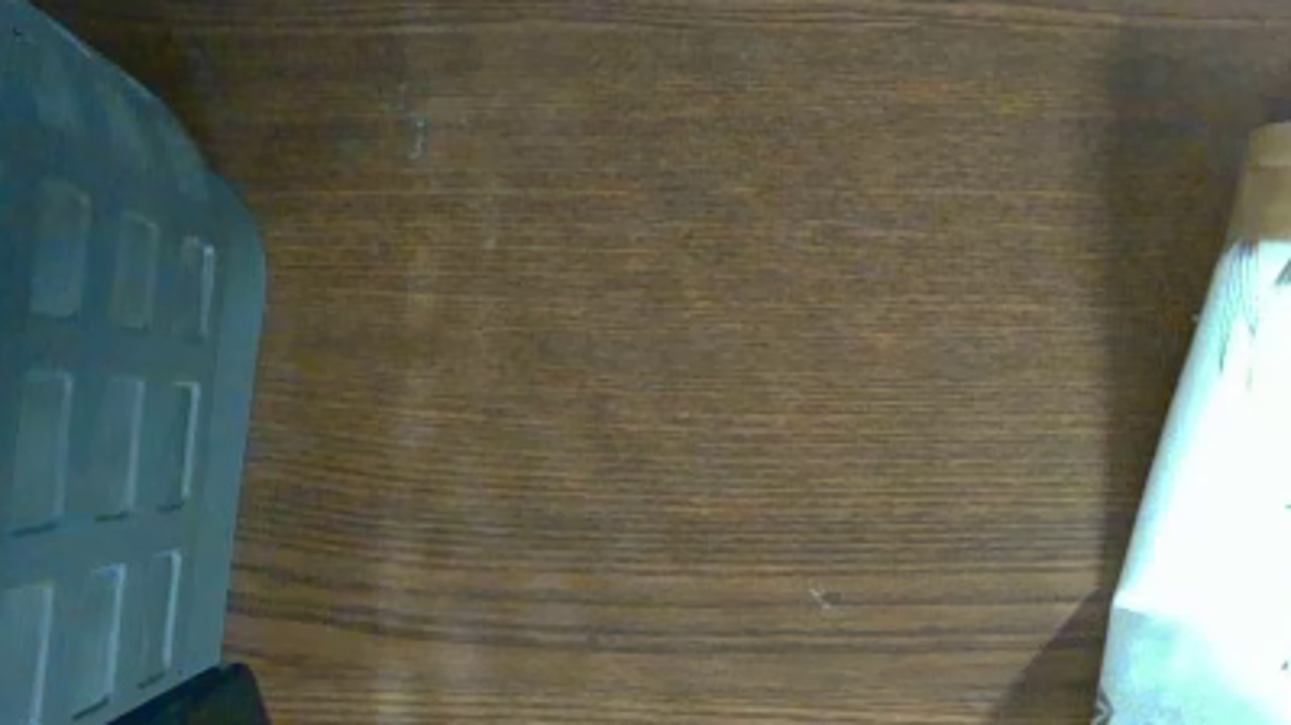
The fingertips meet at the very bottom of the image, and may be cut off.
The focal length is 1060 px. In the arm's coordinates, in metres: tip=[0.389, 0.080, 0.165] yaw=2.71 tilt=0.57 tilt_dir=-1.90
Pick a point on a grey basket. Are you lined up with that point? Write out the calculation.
Grey basket: at (11, 273)
Spot straight below the gripper: (834, 554)
Gap right in the picture ≈ -0.131 m
Gap up in the picture ≈ 0.053 m
Picture right, in the arm's axes = (cos(yaw), sin(yaw)) = (cos(2.71), sin(2.71)) = (-0.908, 0.418)
Picture up, in the arm's axes = (-sin(yaw), cos(yaw)) = (-0.418, -0.908)
Move = gap right · picture right + gap up · picture up = -0.131 · (-0.908, 0.418) + 0.053 · (-0.418, -0.908) = (0.097, -0.103) m
Target = tip + move = (0.389, 0.080) + (0.097, -0.103) = (0.486, -0.023) m
Distance to move = √(0.097² + (-0.103)²) = 0.141 m
Lined up (within 0.02 m)? 0.141 ≥ 0.02, so no
